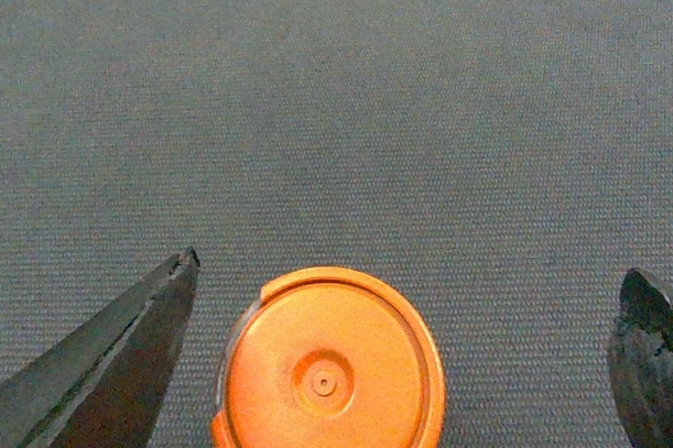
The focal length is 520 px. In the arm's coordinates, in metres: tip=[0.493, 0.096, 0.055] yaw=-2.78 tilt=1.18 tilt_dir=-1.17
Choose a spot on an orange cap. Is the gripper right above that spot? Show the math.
Orange cap: pixel (331, 366)
Going straight down, the gripper lands at: (389, 282)
Offset right in the image ≈ -0.012 m
Offset up in the image ≈ -0.016 m
Image right, in the arm's axes = (cos(yaw), sin(yaw)) = (cos(-2.78), sin(-2.78)) = (-0.935, -0.354)
Image up, in the arm's axes = (-sin(yaw), cos(yaw)) = (0.354, -0.935)
Move = offset right · image right + offset up · image up = -0.012 · (-0.935, -0.354) + (-0.016) · (0.354, -0.935) = (0.006, 0.019) m
Target = tip + move = (0.493, 0.096) + (0.006, 0.019) = (0.499, 0.115) m
Distance to move = √(0.006² + 0.019²) = 0.01992 m
Lined up (within 0.02 m)? 0.01992 < 0.02, so yes
